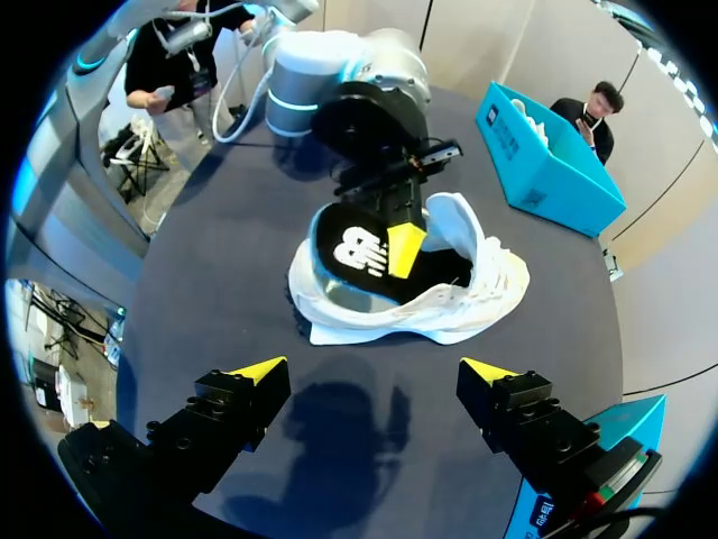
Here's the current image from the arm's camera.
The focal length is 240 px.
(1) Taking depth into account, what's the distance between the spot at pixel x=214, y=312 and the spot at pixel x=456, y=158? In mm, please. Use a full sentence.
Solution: In the real scene, the spot at pixel x=214, y=312 and the spot at pixel x=456, y=158 are separated by 501 mm, point to point.
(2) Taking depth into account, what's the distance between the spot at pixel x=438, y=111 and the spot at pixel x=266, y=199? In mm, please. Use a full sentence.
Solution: In the real scene, the spot at pixel x=438, y=111 and the spot at pixel x=266, y=199 are separated by 512 mm, point to point.
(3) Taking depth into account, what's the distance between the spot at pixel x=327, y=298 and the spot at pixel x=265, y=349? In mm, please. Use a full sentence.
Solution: In the real scene, the spot at pixel x=327, y=298 and the spot at pixel x=265, y=349 are separated by 130 mm, point to point.
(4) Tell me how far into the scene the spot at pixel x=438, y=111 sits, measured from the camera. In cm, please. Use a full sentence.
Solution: The distance between the lens and the spot at pixel x=438, y=111 is 51.7 cm.
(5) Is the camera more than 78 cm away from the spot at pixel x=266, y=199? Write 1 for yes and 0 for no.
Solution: 0
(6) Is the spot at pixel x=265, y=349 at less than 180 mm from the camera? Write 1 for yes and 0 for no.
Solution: 0
